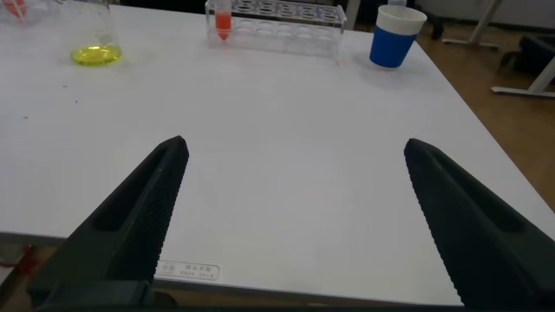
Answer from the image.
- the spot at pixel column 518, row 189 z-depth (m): 0.32
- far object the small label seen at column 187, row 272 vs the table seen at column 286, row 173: table
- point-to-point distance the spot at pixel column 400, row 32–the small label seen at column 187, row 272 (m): 0.46
